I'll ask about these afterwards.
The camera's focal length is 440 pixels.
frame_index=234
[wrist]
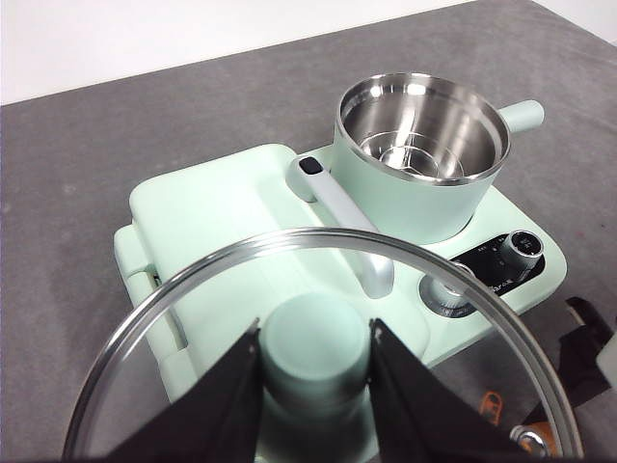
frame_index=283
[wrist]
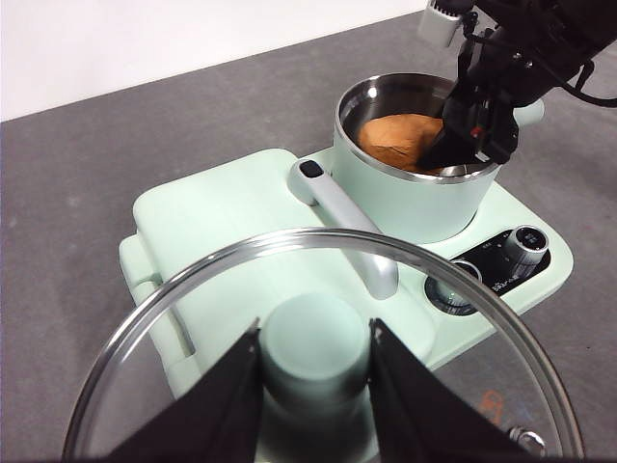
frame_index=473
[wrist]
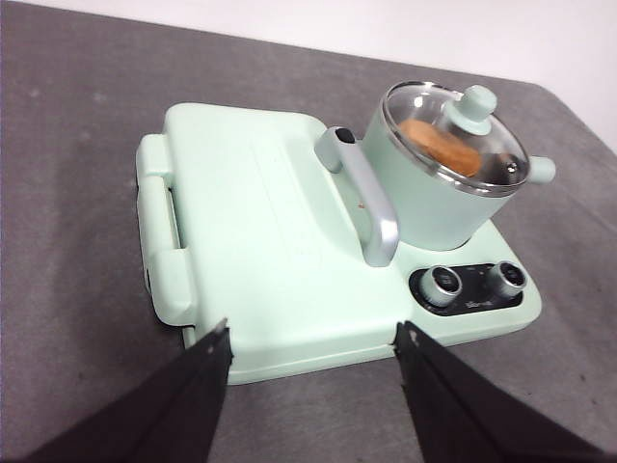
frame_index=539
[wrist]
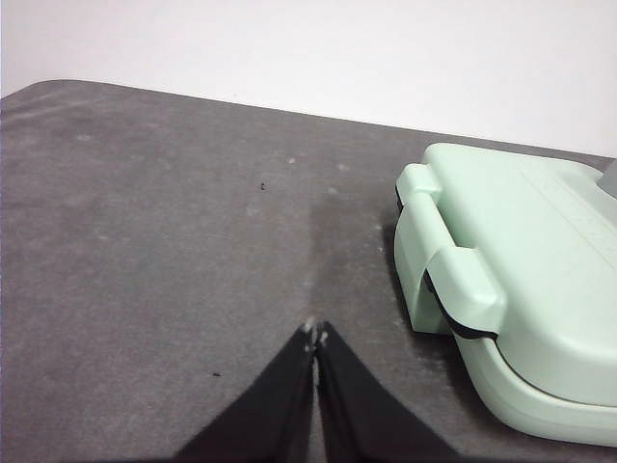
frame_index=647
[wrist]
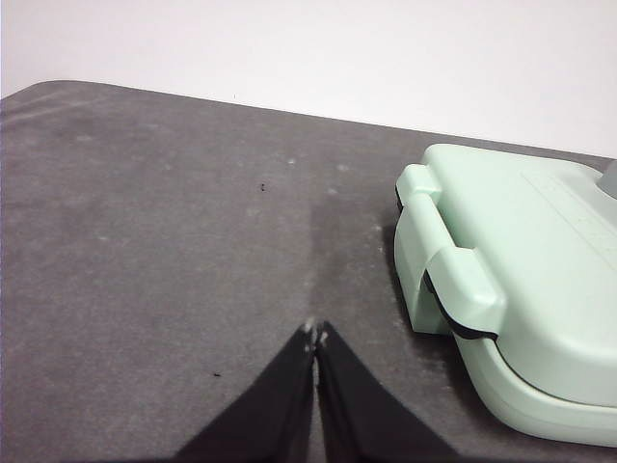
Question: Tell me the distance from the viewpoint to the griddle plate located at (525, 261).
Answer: 24.1 cm

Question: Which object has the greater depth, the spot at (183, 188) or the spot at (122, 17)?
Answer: the spot at (122, 17)

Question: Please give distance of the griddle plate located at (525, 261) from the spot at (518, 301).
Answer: 3.4 cm

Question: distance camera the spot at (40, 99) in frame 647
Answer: 57.0 cm

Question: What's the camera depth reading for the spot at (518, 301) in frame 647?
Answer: 21.7 cm

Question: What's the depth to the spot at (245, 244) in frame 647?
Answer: 36.6 cm

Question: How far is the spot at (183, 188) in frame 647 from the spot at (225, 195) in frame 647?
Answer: 4.1 cm

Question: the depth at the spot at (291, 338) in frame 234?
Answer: 11.0 cm

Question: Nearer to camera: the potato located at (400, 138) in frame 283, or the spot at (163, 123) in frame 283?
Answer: the potato located at (400, 138) in frame 283

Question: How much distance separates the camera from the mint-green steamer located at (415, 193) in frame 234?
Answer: 36.0 cm

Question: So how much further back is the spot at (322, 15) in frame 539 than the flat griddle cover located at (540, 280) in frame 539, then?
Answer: 39.8 cm

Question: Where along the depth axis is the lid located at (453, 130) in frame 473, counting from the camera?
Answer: 40.9 cm

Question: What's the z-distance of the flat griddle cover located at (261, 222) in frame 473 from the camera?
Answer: 34.2 cm

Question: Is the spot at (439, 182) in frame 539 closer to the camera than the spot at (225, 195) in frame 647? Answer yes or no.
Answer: yes

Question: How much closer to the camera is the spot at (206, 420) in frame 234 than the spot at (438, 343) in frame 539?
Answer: 22.5 cm

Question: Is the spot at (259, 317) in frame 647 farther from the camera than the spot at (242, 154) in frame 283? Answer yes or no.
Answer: no

